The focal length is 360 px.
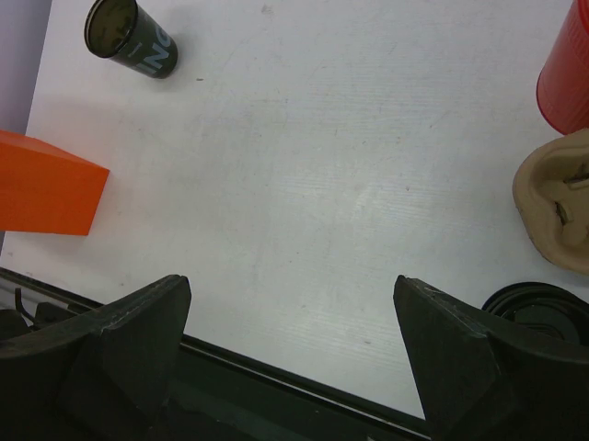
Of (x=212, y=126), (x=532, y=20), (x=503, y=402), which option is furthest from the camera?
(x=212, y=126)

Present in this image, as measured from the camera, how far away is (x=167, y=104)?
528 mm

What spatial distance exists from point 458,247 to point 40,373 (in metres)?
0.353

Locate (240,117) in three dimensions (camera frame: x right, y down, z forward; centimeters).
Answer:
(-6.8, -13.3, 47.1)

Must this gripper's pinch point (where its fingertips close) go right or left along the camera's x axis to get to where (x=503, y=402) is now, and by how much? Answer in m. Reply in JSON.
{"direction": "right", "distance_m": 0.045}

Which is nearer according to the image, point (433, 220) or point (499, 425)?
point (499, 425)

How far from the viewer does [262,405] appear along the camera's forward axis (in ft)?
1.367

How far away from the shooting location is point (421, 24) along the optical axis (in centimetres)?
38.6

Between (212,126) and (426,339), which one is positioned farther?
(212,126)

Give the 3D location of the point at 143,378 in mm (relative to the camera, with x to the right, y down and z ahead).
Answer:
(-42, 45, 101)

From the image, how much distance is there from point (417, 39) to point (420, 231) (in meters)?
0.208

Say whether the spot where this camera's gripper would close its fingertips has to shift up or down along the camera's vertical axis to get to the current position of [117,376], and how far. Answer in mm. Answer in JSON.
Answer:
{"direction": "down", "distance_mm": 19}

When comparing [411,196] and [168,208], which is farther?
[168,208]

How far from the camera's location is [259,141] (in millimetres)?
455

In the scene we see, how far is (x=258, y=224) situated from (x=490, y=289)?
25.9cm

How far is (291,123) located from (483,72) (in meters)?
0.211

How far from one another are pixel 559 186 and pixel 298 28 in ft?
1.107

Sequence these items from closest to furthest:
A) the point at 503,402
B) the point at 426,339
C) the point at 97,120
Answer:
the point at 503,402 → the point at 426,339 → the point at 97,120

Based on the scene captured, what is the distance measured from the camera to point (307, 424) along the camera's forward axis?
392mm

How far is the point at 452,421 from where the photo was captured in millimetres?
93

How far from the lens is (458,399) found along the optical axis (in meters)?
0.090

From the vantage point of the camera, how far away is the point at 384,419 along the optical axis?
0.361 metres

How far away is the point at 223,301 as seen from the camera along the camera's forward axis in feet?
1.488

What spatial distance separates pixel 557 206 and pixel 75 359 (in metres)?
0.349

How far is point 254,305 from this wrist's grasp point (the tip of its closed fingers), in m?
0.300

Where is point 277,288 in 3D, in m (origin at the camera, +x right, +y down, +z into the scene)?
(-0.018, 0.081, 0.424)

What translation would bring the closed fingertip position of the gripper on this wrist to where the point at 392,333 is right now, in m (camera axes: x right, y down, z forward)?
(0.104, 0.097, 0.217)
